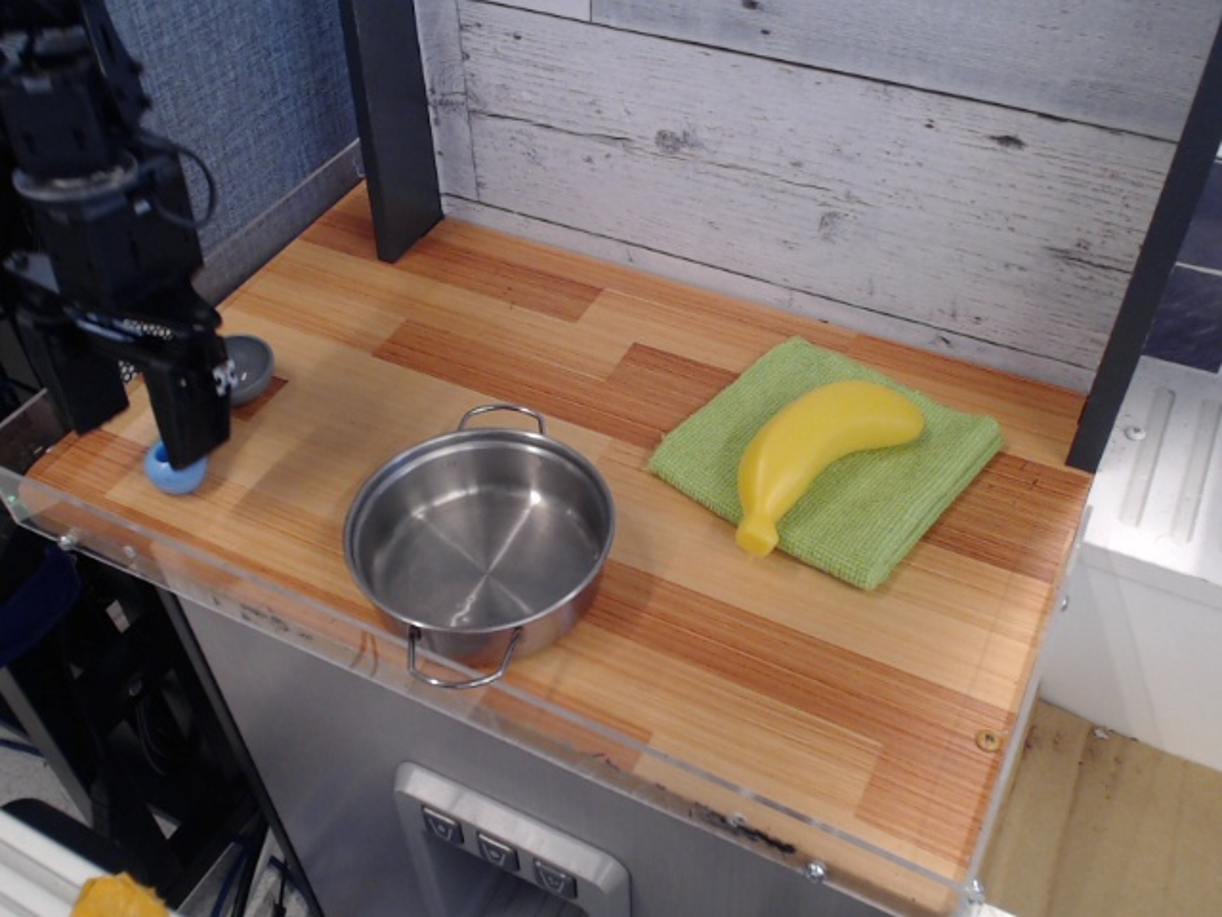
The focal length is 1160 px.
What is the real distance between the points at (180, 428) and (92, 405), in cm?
6.7
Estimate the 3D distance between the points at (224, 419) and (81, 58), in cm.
13.6
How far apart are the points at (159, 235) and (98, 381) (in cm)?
8.0
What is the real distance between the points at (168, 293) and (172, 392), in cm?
3.7
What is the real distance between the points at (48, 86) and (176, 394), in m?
0.11
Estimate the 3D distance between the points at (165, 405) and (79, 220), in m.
0.07
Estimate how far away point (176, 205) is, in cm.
42.1
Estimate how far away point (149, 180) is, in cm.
40.8
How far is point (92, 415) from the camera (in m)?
0.47
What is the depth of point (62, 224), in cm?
39.6
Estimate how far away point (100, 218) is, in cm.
39.4
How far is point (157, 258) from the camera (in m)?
0.42
